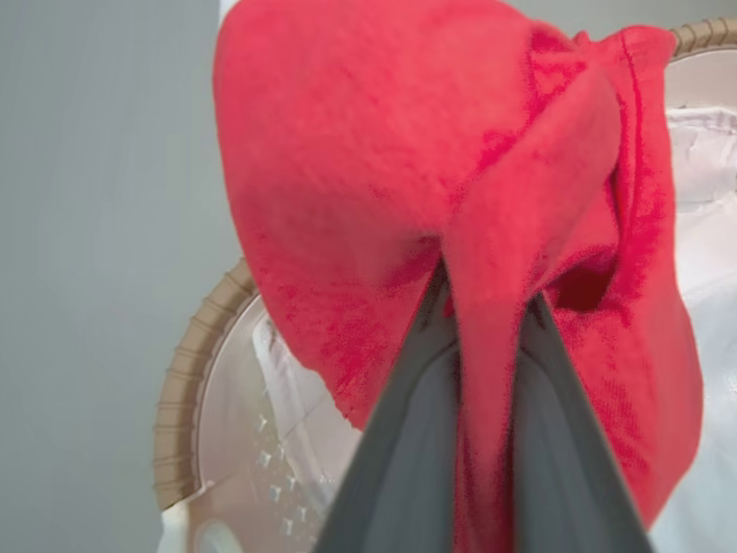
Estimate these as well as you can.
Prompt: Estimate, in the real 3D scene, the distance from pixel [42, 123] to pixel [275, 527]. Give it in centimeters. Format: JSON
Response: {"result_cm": 30.3}

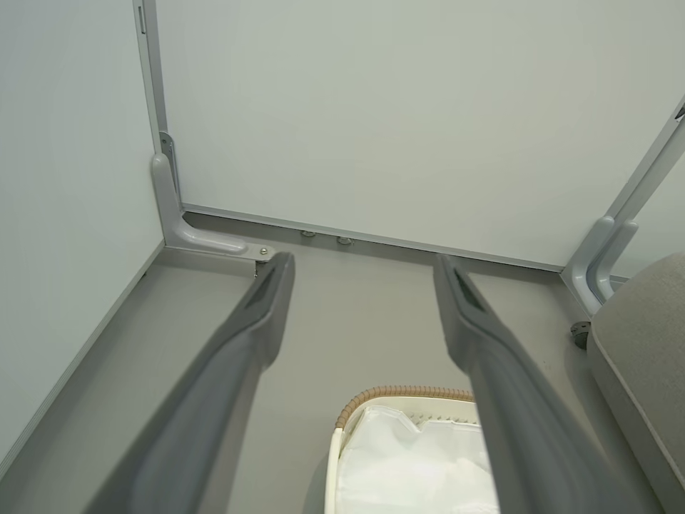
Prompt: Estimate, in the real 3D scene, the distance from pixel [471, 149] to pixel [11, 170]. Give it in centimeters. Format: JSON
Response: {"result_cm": 67.5}

